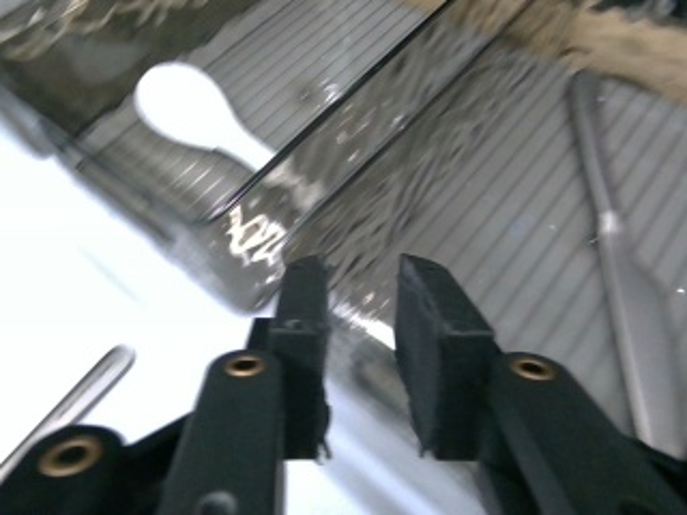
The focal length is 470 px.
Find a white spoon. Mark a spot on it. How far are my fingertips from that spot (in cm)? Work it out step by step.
Where the fingertips would meet: at (351, 284), depth ≈ 11.2 cm
White spoon: at (183, 110), depth ≈ 26.3 cm
Forward = object depth - fingertip depth = 26.3 - 11.2 = 15.1 cm
Right of the fingertips ≈ -8.3 cm
Down from the fingertips ≈ -8.9 cm
Straight-line distance = √(forward² + right² + down²) = √(15.1² + (-8.3)² + (-8.9)²) = 19.4 cm
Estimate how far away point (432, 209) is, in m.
0.233
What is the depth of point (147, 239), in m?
0.241
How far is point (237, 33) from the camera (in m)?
0.319
